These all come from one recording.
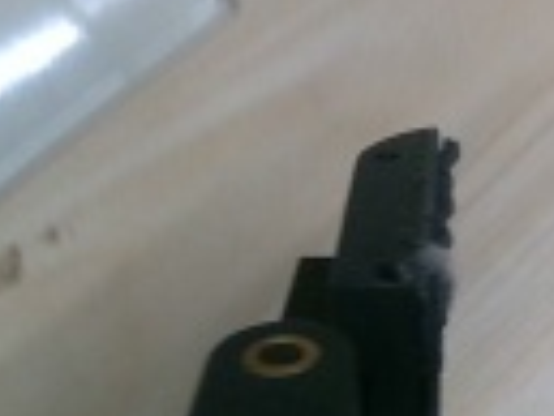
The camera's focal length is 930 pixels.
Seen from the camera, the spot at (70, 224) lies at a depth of 17 centimetres.
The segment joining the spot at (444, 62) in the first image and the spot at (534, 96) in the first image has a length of 2 centimetres.
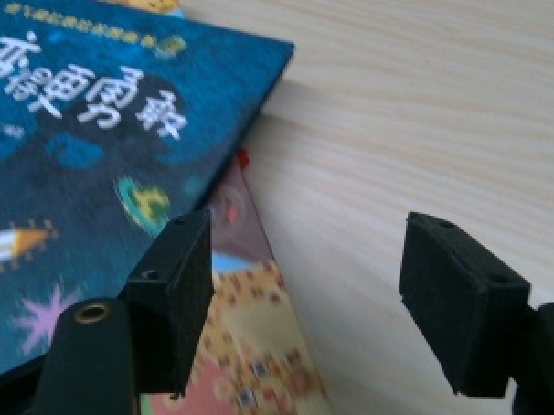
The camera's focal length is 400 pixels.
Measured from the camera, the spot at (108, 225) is 14 centimetres away.
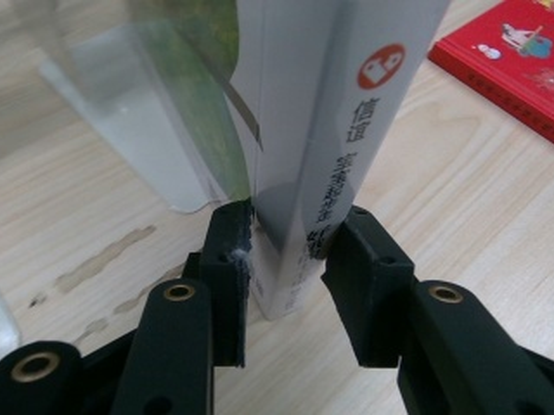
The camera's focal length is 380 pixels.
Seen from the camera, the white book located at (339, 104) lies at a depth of 6 centimetres.
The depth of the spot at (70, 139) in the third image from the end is 18 centimetres.
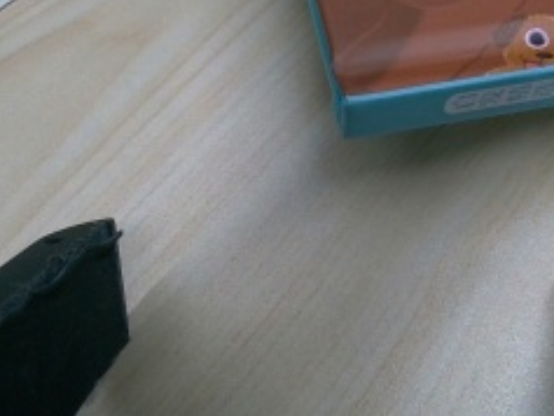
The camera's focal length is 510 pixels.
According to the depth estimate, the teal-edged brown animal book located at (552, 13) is 8 centimetres from the camera.
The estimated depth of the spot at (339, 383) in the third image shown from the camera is 14 centimetres.
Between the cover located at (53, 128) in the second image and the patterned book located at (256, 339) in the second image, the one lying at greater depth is the cover.
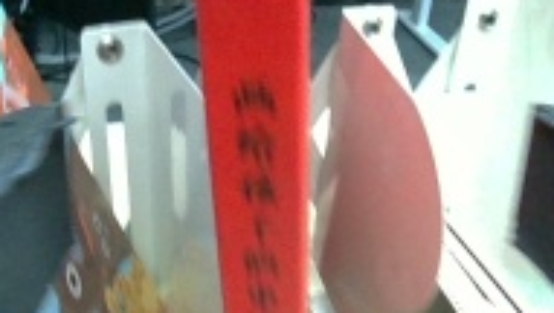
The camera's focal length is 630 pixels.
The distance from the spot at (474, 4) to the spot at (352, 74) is 6 centimetres.
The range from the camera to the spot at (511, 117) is 28 centimetres.
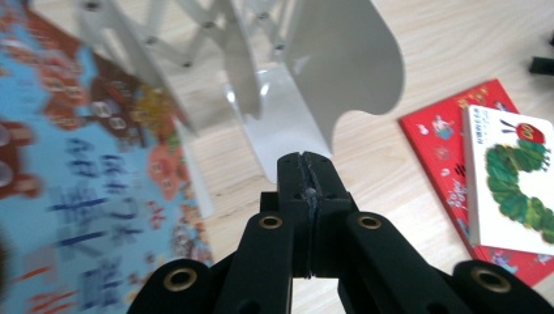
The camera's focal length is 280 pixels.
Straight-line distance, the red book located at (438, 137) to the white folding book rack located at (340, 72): 19 centimetres.
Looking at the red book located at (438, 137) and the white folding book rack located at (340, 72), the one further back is the red book.
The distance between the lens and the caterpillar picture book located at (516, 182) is 34 centimetres.
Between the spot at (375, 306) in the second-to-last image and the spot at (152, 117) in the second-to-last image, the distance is 11 centimetres.
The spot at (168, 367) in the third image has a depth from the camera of 5 centimetres.
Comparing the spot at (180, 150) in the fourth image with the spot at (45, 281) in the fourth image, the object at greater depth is the spot at (180, 150) in the fourth image.
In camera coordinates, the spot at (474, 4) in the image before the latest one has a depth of 25 centimetres.
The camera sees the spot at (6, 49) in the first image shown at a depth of 18 centimetres.
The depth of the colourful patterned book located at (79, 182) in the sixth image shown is 16 centimetres.
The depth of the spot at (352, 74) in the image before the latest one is 24 centimetres.
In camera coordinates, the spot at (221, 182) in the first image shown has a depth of 17 centimetres.
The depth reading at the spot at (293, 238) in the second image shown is 17 centimetres.
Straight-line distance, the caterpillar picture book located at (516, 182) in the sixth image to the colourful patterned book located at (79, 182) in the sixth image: 45 centimetres.
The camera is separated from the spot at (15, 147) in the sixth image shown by 13 centimetres.
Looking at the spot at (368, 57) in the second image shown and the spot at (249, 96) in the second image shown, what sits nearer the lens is the spot at (249, 96) in the second image shown.
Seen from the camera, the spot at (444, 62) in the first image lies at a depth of 18 centimetres.
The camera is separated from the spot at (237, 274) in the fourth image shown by 10 centimetres.
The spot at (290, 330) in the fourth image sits 10 centimetres from the camera.
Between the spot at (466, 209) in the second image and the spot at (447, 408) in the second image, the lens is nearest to the spot at (447, 408) in the second image.
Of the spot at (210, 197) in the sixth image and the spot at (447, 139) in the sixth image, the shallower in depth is the spot at (210, 197) in the sixth image.
